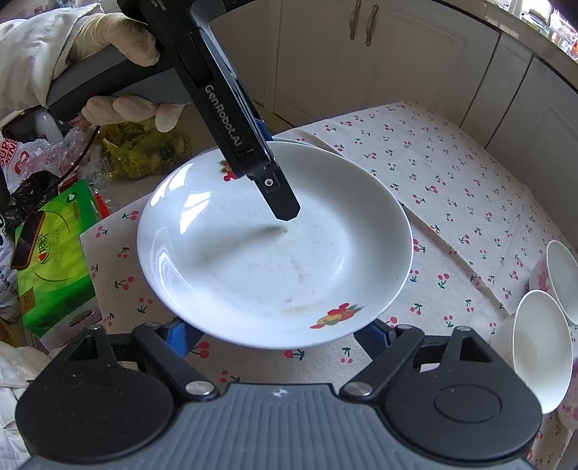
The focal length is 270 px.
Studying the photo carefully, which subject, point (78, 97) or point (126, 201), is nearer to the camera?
point (78, 97)

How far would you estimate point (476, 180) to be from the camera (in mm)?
312

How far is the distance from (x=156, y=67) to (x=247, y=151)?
94mm

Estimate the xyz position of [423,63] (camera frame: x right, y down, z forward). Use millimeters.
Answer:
(371, -482, 505)

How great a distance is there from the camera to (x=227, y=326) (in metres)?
0.118

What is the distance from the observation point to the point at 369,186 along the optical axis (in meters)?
0.182

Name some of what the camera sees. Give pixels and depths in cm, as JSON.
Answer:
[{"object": "green tissue box", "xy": [54, 253], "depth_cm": 44.0}]

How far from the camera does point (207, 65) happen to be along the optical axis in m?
0.104

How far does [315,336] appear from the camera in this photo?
0.112 metres

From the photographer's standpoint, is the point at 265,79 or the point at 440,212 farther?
the point at 265,79

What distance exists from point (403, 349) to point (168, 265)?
121mm

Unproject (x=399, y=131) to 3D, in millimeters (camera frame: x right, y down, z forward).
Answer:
(179, -177, 352)

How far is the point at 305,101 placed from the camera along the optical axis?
37.11 inches

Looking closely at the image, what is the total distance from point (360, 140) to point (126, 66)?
0.292 m

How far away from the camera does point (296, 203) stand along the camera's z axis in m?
0.168

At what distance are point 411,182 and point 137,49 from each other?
30.7 cm

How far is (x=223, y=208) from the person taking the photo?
7.13 inches

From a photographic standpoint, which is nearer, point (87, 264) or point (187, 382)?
point (187, 382)
